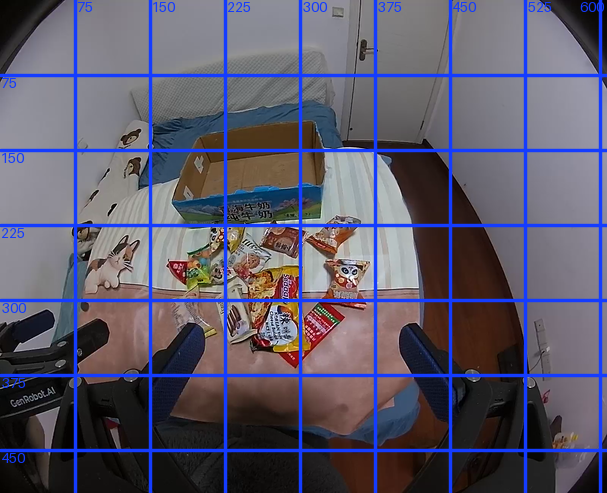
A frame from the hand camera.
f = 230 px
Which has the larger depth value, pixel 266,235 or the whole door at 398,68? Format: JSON {"answer": "whole door at 398,68"}
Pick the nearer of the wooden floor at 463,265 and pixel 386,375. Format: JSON {"answer": "pixel 386,375"}
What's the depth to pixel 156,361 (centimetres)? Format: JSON {"answer_cm": 7.8}
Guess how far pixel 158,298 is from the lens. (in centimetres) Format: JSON {"answer_cm": 47.1}
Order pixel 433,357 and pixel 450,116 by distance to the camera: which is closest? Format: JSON {"answer": "pixel 433,357"}
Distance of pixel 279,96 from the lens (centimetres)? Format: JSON {"answer_cm": 140.4}
